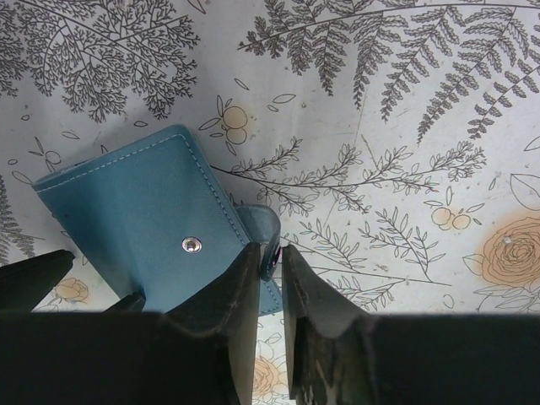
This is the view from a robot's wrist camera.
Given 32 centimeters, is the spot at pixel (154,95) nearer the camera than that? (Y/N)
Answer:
Y.
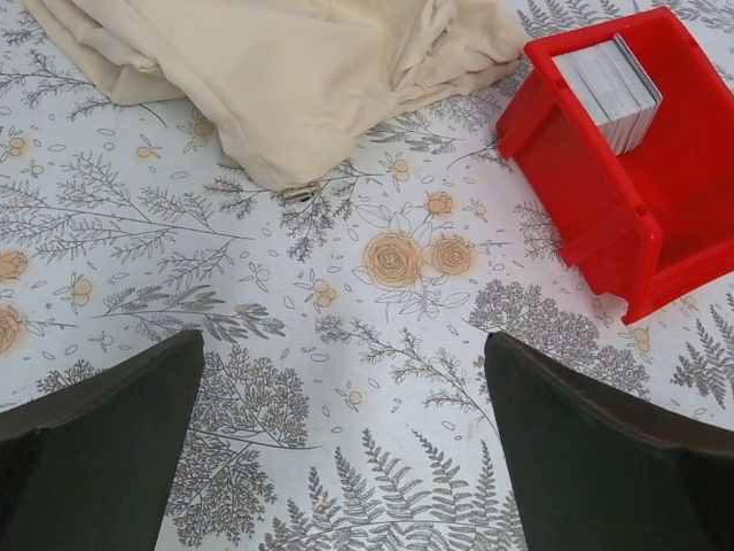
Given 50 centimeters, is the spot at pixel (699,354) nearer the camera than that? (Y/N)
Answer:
Y.
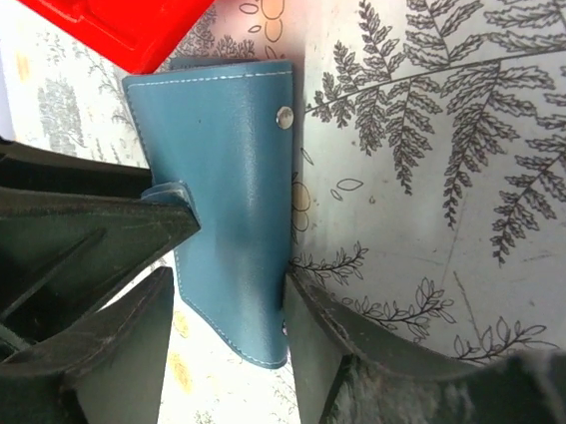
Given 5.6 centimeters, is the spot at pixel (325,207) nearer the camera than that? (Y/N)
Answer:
N.
